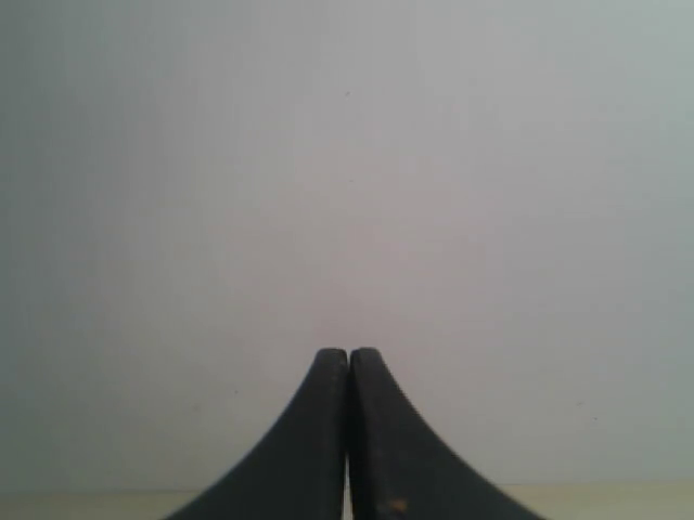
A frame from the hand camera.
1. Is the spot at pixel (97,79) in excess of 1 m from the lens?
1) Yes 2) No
2
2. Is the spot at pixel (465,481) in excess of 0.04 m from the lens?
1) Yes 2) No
1
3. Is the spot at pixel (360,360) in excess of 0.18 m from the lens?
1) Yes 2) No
2
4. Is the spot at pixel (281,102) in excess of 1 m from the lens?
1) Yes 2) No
2
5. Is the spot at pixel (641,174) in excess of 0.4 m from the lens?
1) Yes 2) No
1
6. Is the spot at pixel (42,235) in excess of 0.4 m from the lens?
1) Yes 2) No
1
